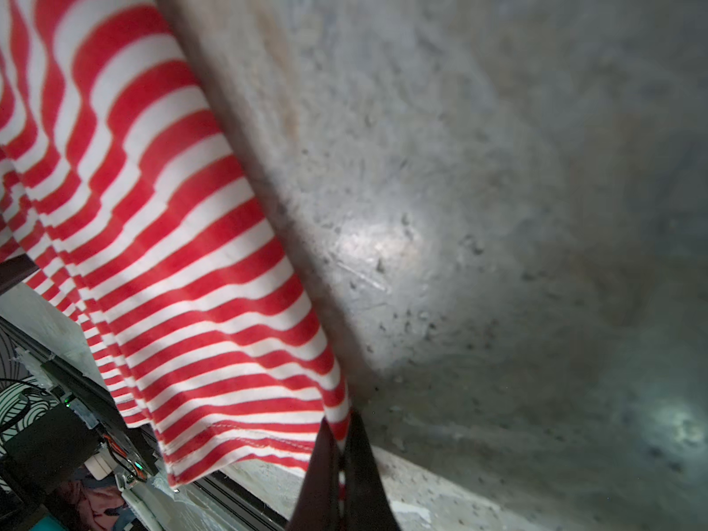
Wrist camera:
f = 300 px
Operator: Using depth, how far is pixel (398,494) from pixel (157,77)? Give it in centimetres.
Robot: 13 centimeters.
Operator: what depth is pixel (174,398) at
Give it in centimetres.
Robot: 13 centimeters.
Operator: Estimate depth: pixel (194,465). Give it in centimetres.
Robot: 14 centimeters.
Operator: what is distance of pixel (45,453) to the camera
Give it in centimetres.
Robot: 27 centimeters.
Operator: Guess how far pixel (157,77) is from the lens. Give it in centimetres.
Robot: 5 centimeters.
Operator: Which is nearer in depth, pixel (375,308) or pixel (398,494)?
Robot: Pixel (375,308).
